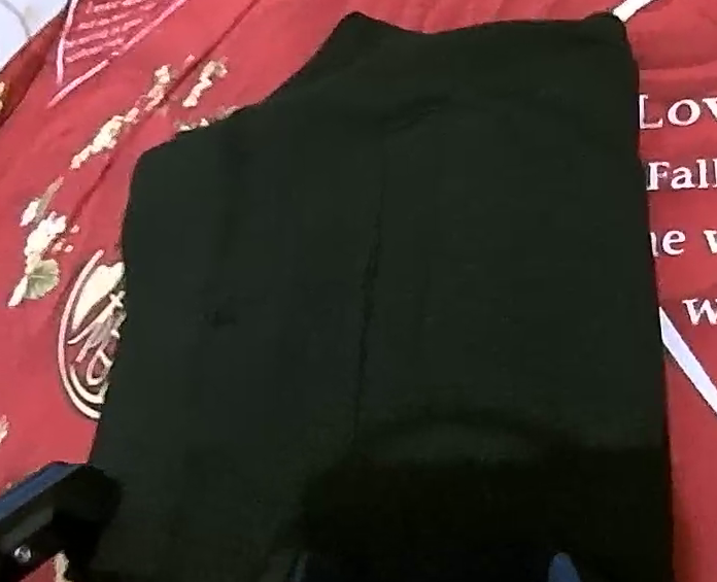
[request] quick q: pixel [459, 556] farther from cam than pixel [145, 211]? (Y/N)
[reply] N
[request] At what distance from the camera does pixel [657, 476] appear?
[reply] ~11.9 centimeters
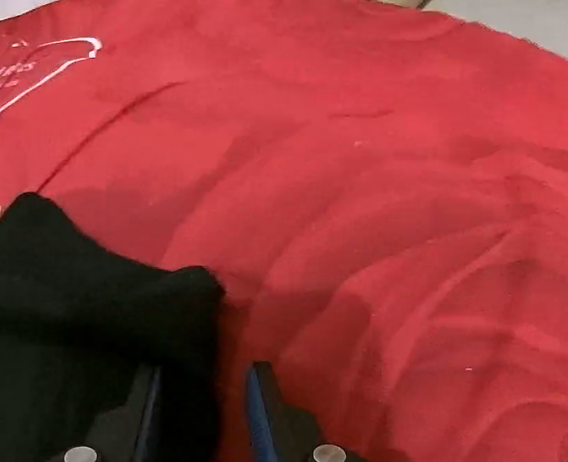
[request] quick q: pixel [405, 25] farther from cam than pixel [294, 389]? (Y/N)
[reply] Y
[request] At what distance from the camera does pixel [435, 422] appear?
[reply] ~10.3 centimeters
